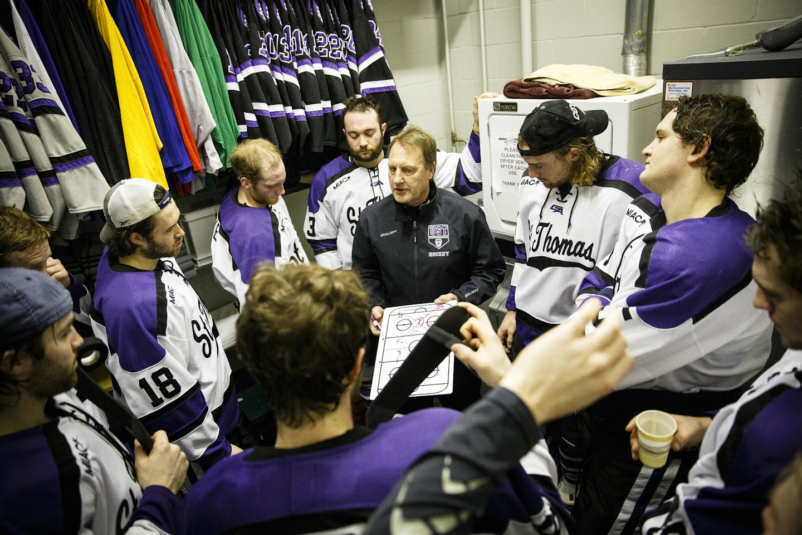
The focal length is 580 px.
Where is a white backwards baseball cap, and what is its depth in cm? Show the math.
Pixel: (130, 205)
Endpoints: (100, 231), (157, 184)
Apparent span = √((157 - 100)² + (231 - 184)²) = 74 px
Physical span ≈ 20.1 cm
Depth = focal length × physical span / apparent span = 580 × 20.1 / 74 = 157.5 cm
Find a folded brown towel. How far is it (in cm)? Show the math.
Pixel: (544, 91)
Endpoints: (504, 88), (595, 93)
Apparent span = √((595 - 504)² + (93 - 88)²) = 91 px
Physical span ≈ 33.5 cm
Depth = focal length × physical span / apparent span = 580 × 33.5 / 91 = 213.5 cm
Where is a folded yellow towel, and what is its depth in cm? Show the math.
Pixel: (591, 79)
Endpoints: (524, 78), (654, 84)
Apparent span = √((654 - 524)² + (84 - 78)²) = 130 px
Physical span ≈ 46.4 cm
Depth = focal length × physical span / apparent span = 580 × 46.4 / 130 = 207.0 cm
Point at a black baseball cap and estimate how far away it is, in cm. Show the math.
Pixel: (558, 126)
Endpoints: (519, 135), (606, 114)
Apparent span = √((606 - 519)² + (135 - 114)²) = 89 px
Physical span ≈ 25.7 cm
Depth = focal length × physical span / apparent span = 580 × 25.7 / 89 = 167.5 cm
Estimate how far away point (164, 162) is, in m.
2.14
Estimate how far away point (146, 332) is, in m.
1.48
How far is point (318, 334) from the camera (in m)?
0.90
